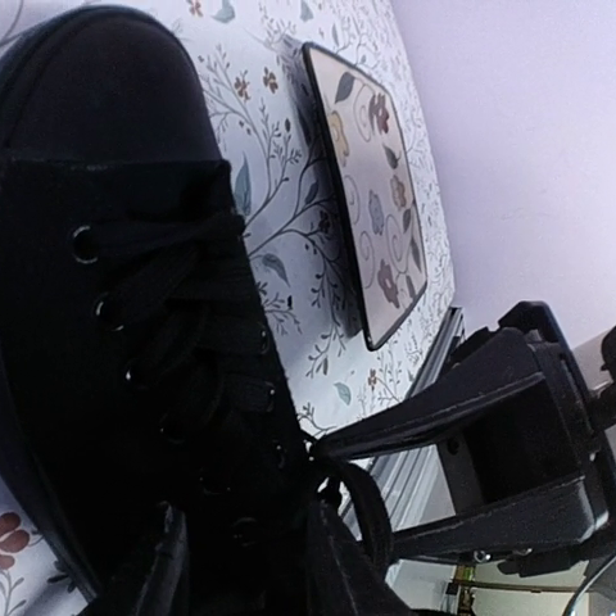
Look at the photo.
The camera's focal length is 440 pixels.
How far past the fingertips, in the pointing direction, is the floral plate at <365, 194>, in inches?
10.3 inches along the approach axis.
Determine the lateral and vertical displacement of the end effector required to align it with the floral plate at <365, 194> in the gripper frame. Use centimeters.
It's 8.9 centimeters right and 2.4 centimeters up.
